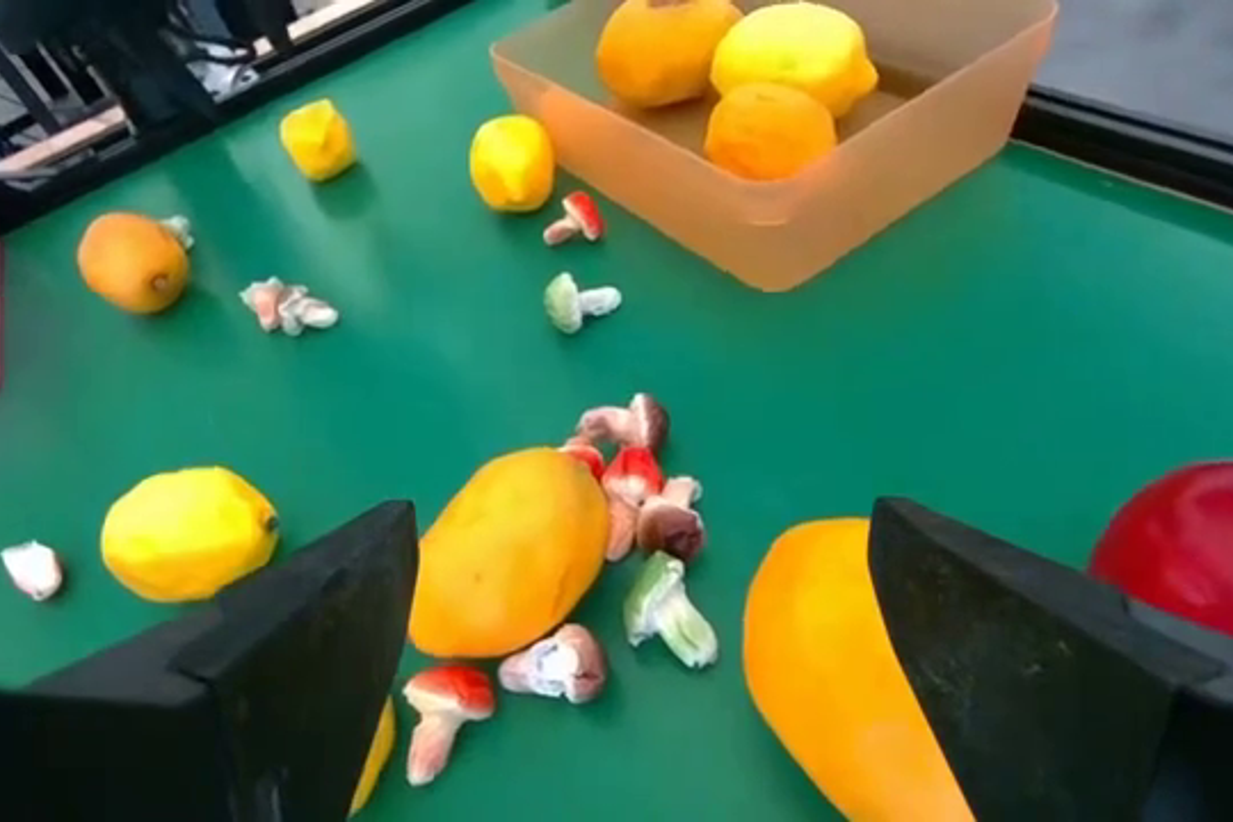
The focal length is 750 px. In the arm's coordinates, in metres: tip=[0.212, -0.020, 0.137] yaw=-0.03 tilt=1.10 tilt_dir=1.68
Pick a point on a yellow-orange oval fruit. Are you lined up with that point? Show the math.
Yellow-orange oval fruit: pixel (512, 551)
Spot straight below the gripper: (749, 798)
Offset right in the picture ~ -0.059 m
Offset up in the picture ~ 0.063 m
Picture right, in the arm's axes = (cos(yaw), sin(yaw)) = (cos(-0.03), sin(-0.03)) = (1.000, -0.030)
Picture up, in the arm's axes = (-sin(yaw), cos(yaw)) = (0.030, 1.000)
Move = offset right * picture right + offset up * picture up = -0.059 * (1.000, -0.030) + 0.063 * (0.030, 1.000) = (-0.057, 0.065) m
Goal = tip + move = (0.212, -0.020) + (-0.057, 0.065) = (0.155, 0.045) m
Distance to move = sqrt((-0.057)**2 + 0.065**2) = 0.086 m
Lined up (within 0.02 m)? 0.086 >= 0.02, so no
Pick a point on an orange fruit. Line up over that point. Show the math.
Orange fruit: pixel (770, 126)
Spot straight below the gripper: (749, 798)
Offset right in the picture ~ 0.057 m
Offset up in the picture ~ 0.278 m
Picture right, in the arm's axes = (cos(yaw), sin(yaw)) = (cos(-0.03), sin(-0.03)) = (1.000, -0.030)
Picture up, in the arm's axes = (-sin(yaw), cos(yaw)) = (0.030, 1.000)
Move = offset right * picture right + offset up * picture up = 0.057 * (1.000, -0.030) + 0.278 * (0.030, 1.000) = (0.065, 0.276) m
Goal = tip + move = (0.212, -0.020) + (0.065, 0.276) = (0.277, 0.256) m
Distance to move = sqrt(0.065**2 + 0.276**2) = 0.284 m
Already lined up (within 0.02 m)? 0.284 >= 0.02, so no
